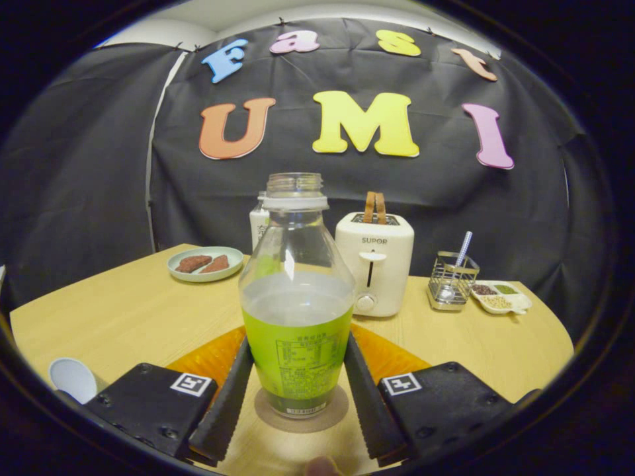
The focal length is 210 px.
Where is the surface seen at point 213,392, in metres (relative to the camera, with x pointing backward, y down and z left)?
(-0.058, 0.077, 0.043)

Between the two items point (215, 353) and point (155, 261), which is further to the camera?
point (155, 261)

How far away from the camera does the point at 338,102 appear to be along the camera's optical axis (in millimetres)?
540

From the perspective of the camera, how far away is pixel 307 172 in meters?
0.613

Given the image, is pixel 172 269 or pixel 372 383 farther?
pixel 172 269

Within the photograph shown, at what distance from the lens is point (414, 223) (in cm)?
57.4

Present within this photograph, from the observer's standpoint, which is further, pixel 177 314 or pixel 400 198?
pixel 400 198

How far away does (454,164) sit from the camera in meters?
0.496

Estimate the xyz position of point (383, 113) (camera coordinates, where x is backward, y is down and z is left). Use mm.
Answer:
(-521, -437, -211)

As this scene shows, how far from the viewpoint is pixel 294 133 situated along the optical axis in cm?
59.3

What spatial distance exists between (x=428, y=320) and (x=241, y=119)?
0.854 m

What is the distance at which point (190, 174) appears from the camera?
0.668m

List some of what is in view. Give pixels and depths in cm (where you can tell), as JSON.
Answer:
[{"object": "wire holder", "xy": [452, 281]}, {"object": "desk", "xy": [135, 310], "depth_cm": 28.0}, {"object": "bottle", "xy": [296, 310], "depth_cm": 9.8}, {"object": "round brown coaster", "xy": [335, 413]}, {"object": "orange mat", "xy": [212, 357], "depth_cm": 9.0}, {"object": "plate", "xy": [206, 264], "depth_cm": 53.7}]

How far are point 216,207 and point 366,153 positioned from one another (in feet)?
1.761

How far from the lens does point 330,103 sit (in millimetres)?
546

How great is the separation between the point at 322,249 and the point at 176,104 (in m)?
1.083

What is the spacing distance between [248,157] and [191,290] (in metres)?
0.504

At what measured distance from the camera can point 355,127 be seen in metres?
0.553
